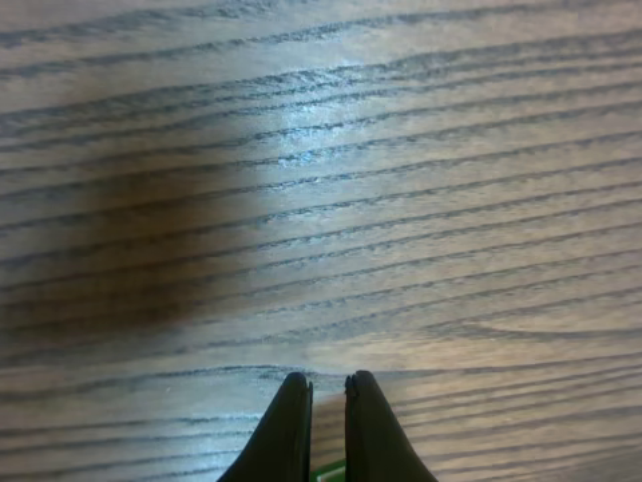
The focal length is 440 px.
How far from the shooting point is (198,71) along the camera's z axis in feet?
0.350

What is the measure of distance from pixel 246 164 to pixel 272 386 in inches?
2.45

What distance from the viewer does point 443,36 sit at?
120 millimetres

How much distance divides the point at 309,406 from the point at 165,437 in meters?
0.056

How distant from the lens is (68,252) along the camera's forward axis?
10.6 cm

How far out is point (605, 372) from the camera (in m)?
0.153

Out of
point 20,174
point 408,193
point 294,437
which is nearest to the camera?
point 294,437

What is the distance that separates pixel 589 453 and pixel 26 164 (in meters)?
0.200

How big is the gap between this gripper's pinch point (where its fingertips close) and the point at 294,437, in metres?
0.029

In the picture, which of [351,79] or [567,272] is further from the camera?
[567,272]

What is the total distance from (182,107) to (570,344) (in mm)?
143

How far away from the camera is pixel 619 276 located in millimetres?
148

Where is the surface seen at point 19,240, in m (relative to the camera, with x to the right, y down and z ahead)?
(-0.072, 0.000, 0.103)

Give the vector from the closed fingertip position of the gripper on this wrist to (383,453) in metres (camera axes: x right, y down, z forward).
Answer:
(0.010, -0.004, -0.033)

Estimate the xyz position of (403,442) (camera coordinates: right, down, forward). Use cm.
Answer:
(1.2, 3.0, 6.5)

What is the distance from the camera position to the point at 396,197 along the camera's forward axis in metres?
0.124

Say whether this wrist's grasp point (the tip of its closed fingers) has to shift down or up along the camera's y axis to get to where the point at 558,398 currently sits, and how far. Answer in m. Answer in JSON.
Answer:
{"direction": "down", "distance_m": 0.021}

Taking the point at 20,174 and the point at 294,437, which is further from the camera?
the point at 20,174

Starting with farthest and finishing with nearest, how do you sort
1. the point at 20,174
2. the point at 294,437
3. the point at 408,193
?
the point at 408,193
the point at 20,174
the point at 294,437

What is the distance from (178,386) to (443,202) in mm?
90

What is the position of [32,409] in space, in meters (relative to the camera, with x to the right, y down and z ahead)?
(-0.073, 0.043, 0.109)

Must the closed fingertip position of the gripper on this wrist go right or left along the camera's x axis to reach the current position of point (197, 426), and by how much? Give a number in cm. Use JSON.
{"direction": "left", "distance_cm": 3.4}

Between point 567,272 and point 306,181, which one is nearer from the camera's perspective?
point 306,181

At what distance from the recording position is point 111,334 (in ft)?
0.364

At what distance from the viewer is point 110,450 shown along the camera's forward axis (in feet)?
0.378

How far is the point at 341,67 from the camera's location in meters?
0.115

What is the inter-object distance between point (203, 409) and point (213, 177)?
63 millimetres
